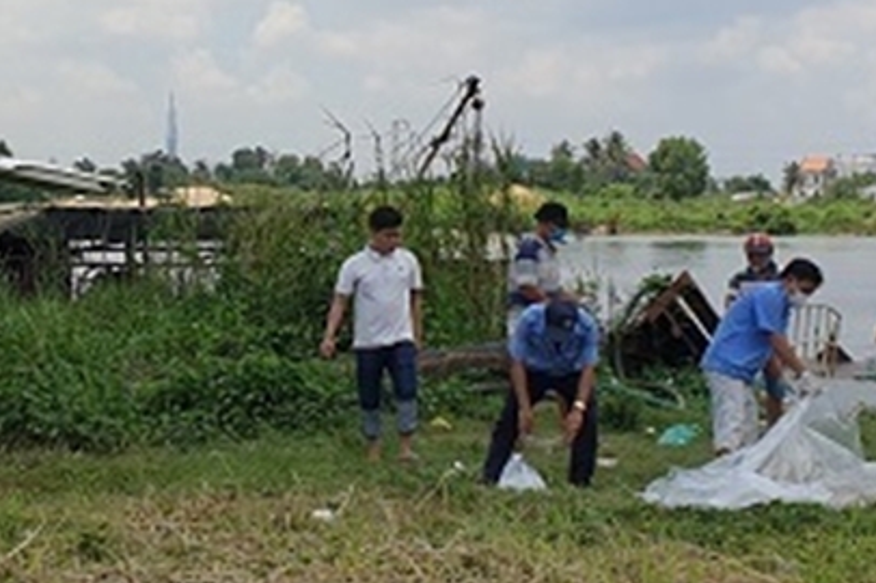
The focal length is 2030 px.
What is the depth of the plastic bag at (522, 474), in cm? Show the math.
Endpoints: (496, 484), (546, 484)
Actual size ≈ 25.4 cm
Size in pixels = 546 - 496 = 50 px
Depth = focal length · actual size / size in pixels = 2030 · 25.4 / 50 = 1031.2 cm
